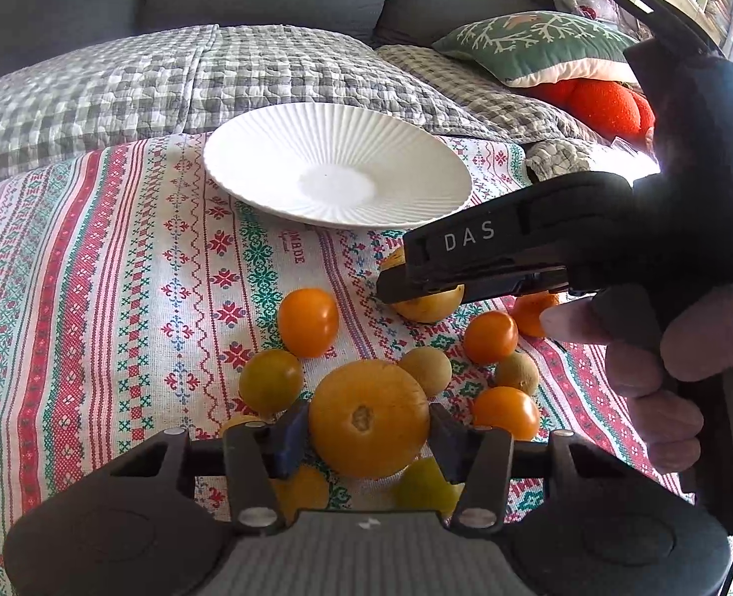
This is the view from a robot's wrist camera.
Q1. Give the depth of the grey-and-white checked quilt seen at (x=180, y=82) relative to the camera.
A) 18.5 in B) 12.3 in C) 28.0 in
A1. B

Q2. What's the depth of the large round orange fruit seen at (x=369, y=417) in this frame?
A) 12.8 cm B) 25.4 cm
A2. A

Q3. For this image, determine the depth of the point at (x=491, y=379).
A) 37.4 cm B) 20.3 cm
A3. B

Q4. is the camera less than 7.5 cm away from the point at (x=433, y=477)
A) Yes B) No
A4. B

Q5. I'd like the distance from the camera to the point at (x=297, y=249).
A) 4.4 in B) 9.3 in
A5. B

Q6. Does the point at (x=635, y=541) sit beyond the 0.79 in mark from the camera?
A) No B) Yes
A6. B

